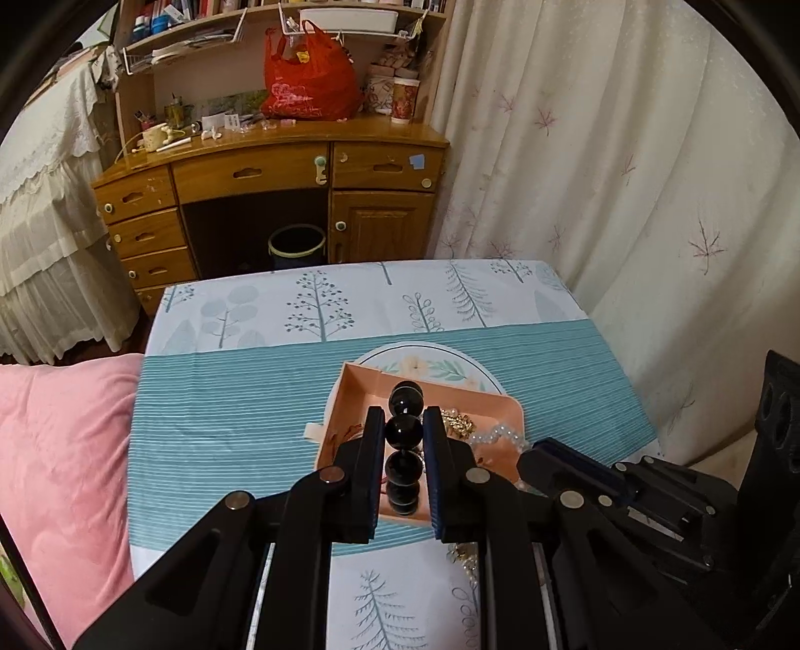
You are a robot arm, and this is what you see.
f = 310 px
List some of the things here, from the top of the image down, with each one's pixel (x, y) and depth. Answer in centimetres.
- paper cup: [379, 89]; 89.0 cm
- paper cup: [405, 91]; 78.1 cm
- wooden desk: [379, 178]; 84.3 cm
- black trash bin: [301, 245]; 116.4 cm
- round floral plate: [422, 361]; 35.5 cm
- pink jewelry tray: [359, 388]; 30.8 cm
- gold brooch: [458, 426]; 30.0 cm

